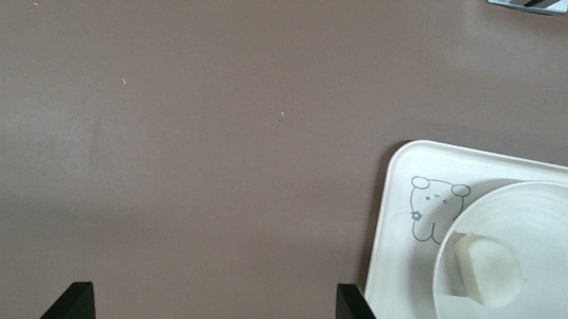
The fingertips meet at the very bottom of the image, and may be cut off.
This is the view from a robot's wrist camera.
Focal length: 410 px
The tray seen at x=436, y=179 closer than 0.14m to the fingertips? (Y/N)
N
